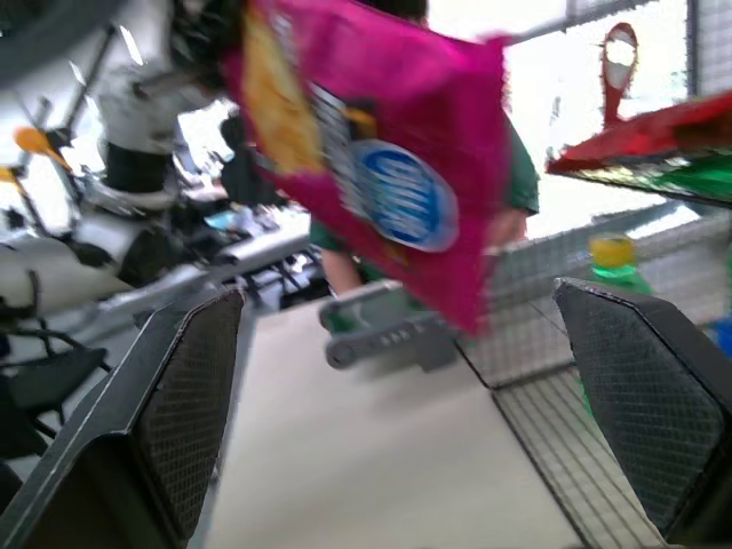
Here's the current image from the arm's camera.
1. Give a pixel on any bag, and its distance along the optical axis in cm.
(378, 172), 20.6 centimeters
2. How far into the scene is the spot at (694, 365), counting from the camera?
6.2 centimeters
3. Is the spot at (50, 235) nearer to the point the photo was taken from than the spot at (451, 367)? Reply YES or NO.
YES
